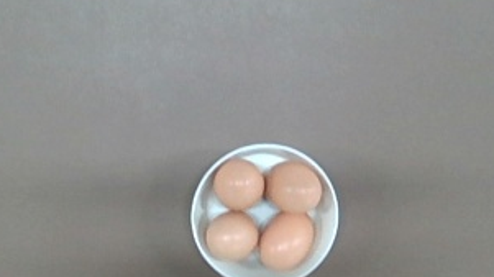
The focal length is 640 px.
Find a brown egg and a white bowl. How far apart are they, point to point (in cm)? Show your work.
Brown egg: at (288, 238), depth ≈ 51.7 cm
White bowl: at (251, 272), depth ≈ 53.4 cm
Difference in the image plane ≈ 4.2 cm
Depth difference = 53.4 - 51.7 = 1.7 cm
Straight-line distance = sqrt(difference in the image plane^2 + depth difference^2) = sqrt(4.2^2 + 1.7^2) = 4.5 cm
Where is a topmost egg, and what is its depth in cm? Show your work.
Location: (237, 181)
Opposite edges: (221, 165), (257, 201)
Apparent size = sqrt((257 - 221)^2 + (201 - 165)^2) = 51 px
True size ≈ 4.1 cm
Distance from the camera = focal length * true size / apparent size = 640 * 4.1 / 51 = 51.5 cm
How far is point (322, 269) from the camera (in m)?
0.572
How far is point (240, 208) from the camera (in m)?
0.519
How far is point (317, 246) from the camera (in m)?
0.529
